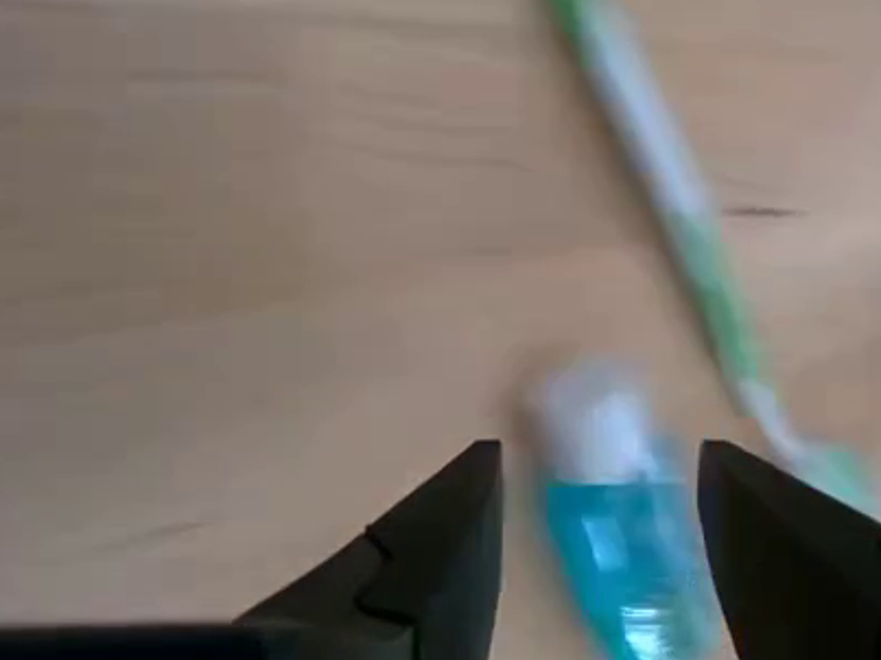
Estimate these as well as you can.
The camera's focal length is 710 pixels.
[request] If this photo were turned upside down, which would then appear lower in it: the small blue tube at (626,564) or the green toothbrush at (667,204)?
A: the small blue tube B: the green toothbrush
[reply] B: the green toothbrush
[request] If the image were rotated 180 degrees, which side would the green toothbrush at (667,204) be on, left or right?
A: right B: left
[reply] B: left
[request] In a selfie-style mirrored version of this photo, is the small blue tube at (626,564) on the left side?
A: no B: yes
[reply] B: yes
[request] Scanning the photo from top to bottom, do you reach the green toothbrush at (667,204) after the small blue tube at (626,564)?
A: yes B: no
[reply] B: no
